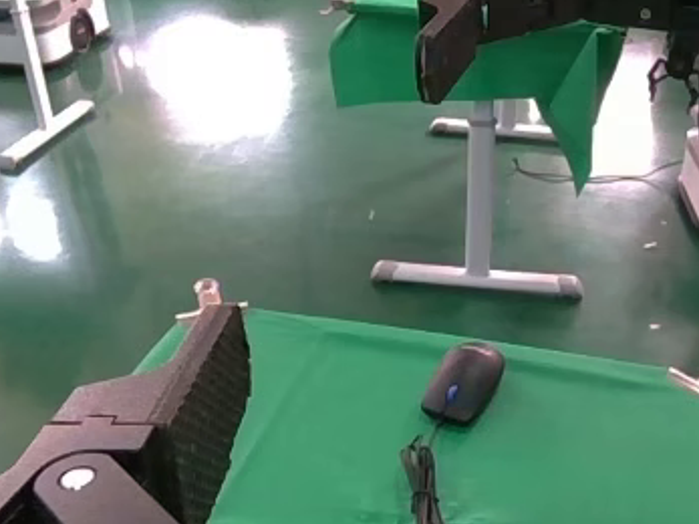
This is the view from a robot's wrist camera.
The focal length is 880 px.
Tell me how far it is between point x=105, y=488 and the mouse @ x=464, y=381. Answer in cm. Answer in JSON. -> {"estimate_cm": 78.1}
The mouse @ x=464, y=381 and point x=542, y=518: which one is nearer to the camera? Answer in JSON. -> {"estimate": "point x=542, y=518"}
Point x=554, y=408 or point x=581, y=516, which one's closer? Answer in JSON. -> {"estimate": "point x=581, y=516"}
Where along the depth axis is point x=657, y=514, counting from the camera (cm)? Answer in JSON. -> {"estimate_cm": 73.7}
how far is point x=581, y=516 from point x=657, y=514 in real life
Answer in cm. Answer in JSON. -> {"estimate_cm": 6.9}
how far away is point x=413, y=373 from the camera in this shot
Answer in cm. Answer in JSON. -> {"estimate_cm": 91.7}
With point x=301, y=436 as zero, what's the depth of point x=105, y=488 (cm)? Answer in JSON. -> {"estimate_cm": -73.9}
